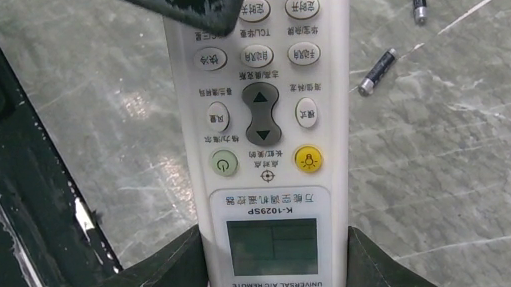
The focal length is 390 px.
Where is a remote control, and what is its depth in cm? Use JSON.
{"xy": [261, 91], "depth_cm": 10.7}
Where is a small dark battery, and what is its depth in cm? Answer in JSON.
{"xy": [419, 1], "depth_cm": 33.0}
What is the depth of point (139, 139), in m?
0.341
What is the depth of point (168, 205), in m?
0.331
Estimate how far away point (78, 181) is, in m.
0.340
